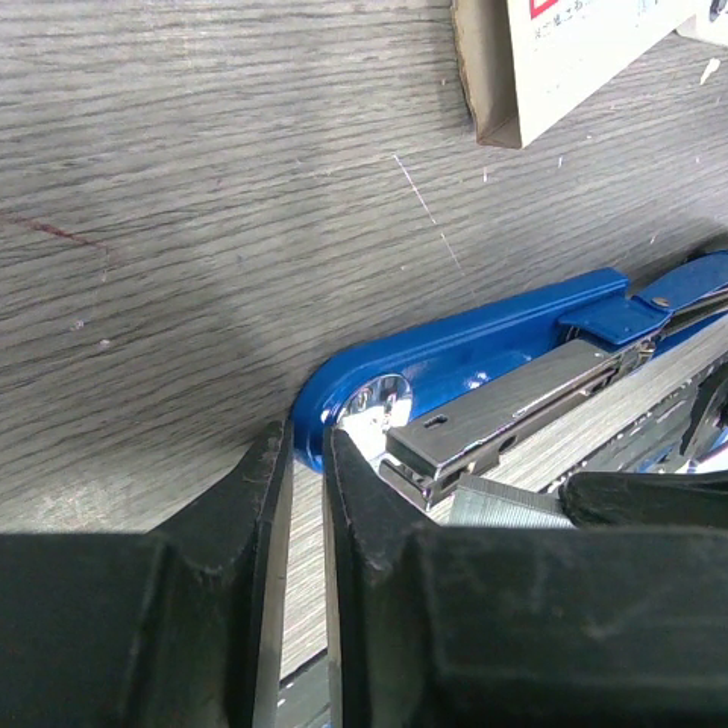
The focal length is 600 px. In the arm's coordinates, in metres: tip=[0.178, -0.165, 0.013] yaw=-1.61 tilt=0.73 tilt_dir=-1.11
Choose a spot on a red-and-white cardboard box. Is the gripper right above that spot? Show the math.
Red-and-white cardboard box: pixel (533, 56)
Going straight down, the gripper lands at: (303, 434)
Offset right in the picture ~ 0.046 m
Offset up in the picture ~ 0.085 m
Picture right, in the arm's axes = (cos(yaw), sin(yaw)) = (cos(-1.61), sin(-1.61)) = (-0.039, -0.999)
Picture up, in the arm's axes = (-sin(yaw), cos(yaw)) = (0.999, -0.039)
Move = offset right * picture right + offset up * picture up = 0.046 * (-0.039, -0.999) + 0.085 * (0.999, -0.039) = (0.083, -0.049) m
Goal = tip + move = (0.178, -0.165) + (0.083, -0.049) = (0.261, -0.214) m
Distance to move = sqrt(0.083**2 + (-0.049)**2) = 0.096 m
Lined up (within 0.02 m)? 0.096 >= 0.02, so no
